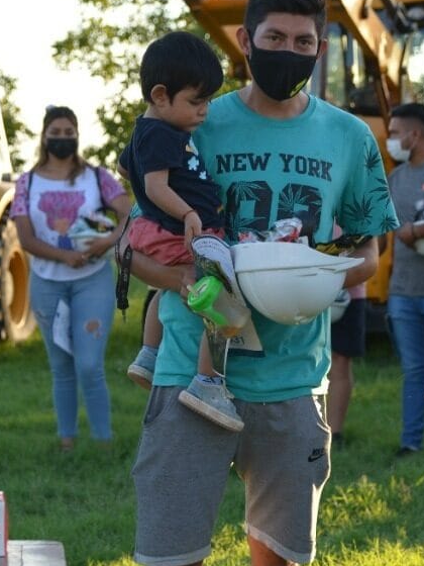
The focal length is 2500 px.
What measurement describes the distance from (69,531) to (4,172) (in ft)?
47.8

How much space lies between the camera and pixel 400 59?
21720 millimetres

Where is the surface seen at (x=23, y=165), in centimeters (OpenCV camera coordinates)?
(-391, -244, 5179)

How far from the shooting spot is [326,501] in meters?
12.1

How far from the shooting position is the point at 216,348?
6268 mm

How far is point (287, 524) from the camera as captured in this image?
656 cm

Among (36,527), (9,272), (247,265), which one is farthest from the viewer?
(9,272)

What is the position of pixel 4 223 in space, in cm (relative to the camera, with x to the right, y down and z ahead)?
(-201, -57, 2421)

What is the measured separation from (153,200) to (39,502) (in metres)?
6.02

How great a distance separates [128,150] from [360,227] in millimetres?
675

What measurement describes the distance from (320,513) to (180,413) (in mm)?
5367

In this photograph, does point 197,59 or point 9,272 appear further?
point 9,272

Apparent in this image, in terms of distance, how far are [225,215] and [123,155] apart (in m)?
0.41

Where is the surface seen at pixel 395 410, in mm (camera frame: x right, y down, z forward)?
(1277, 890, 17440)

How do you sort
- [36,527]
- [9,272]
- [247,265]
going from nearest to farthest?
1. [247,265]
2. [36,527]
3. [9,272]

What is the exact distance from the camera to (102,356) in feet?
46.6

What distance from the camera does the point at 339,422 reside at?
14946 mm

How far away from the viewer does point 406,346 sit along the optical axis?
47.5ft

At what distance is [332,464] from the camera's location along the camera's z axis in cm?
1394

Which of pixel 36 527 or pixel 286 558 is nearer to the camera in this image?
pixel 286 558

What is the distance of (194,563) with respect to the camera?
6.46 metres

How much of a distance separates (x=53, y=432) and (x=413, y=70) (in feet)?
23.7
